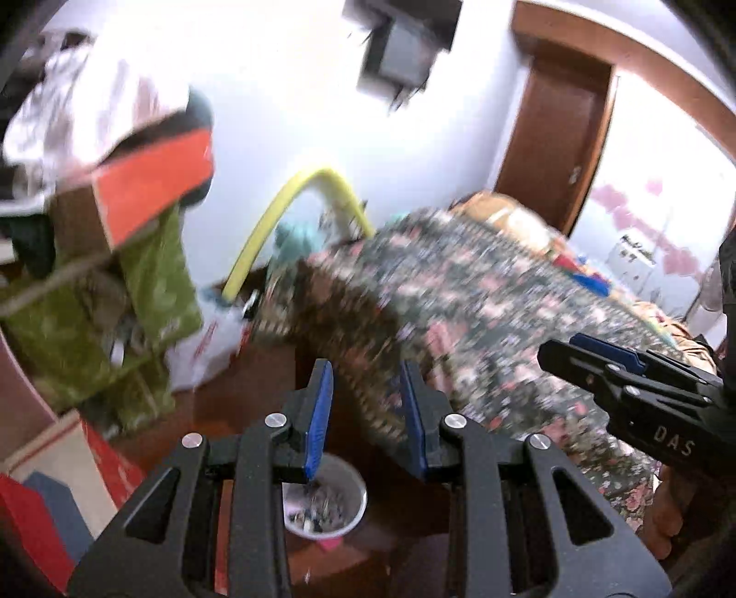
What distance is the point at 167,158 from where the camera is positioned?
28.3 cm

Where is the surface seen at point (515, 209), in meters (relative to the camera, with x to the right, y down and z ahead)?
(0.533, -0.314, 0.892)

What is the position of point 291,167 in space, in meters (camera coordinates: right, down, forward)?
(-0.307, -0.513, 1.012)

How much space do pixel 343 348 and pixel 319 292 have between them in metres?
0.112

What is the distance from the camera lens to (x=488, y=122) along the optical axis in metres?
2.037

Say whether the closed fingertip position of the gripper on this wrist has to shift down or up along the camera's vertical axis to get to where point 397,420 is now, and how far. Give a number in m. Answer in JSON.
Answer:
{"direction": "down", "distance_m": 0.167}

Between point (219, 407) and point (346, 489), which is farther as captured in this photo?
point (219, 407)

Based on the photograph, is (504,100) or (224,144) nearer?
(224,144)

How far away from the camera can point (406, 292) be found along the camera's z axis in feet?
1.634

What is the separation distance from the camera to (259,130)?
2.669ft

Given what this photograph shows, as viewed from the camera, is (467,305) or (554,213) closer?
(467,305)

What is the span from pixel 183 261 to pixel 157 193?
7.09 inches

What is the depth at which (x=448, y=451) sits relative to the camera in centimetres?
6.7

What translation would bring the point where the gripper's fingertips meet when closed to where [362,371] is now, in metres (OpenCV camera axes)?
(-0.010, 0.093, 0.343)

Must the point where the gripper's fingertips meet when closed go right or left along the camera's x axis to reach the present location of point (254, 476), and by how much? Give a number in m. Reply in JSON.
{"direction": "left", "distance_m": 0.028}

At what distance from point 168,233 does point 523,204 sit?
3149mm

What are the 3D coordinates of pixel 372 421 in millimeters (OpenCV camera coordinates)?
(7, 204, 432)

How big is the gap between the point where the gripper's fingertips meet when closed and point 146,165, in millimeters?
363

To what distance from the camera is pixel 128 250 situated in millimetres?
318

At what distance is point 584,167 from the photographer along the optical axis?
200.1 cm

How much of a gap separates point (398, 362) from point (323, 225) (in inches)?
41.24

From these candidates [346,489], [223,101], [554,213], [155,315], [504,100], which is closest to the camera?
[155,315]

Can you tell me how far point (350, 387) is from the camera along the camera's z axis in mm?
496

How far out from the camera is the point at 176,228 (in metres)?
0.395

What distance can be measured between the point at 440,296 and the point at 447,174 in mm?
1853

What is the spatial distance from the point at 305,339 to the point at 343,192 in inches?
34.26

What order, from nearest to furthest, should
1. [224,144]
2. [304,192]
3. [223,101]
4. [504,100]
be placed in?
[223,101]
[224,144]
[304,192]
[504,100]
